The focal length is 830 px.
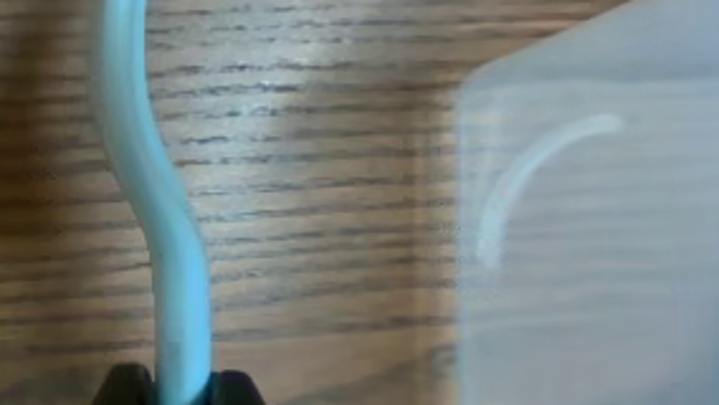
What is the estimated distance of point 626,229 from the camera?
177 mm

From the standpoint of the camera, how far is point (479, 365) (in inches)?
6.66

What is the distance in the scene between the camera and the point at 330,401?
16.0 centimetres

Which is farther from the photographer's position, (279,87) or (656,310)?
(656,310)

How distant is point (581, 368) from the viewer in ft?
0.576

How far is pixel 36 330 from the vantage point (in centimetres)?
14.3

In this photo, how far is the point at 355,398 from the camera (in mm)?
162

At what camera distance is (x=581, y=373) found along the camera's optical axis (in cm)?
17.6

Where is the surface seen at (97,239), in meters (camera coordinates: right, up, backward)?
(-0.048, -0.007, -0.146)

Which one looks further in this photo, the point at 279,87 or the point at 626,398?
the point at 626,398

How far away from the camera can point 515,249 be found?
17.1 centimetres

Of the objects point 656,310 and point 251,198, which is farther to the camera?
point 656,310

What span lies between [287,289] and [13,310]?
5.0 centimetres

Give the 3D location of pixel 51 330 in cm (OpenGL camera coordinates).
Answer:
(-5.5, -2.4, -14.4)

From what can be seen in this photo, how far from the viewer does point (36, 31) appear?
0.463ft

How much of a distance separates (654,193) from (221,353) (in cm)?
9.1

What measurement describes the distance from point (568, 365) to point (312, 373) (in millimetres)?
51

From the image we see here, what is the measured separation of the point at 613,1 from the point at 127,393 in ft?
0.434

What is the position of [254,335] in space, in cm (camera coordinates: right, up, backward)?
(-2.0, -2.5, -15.6)

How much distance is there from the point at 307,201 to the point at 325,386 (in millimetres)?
35

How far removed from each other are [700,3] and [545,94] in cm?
4.0
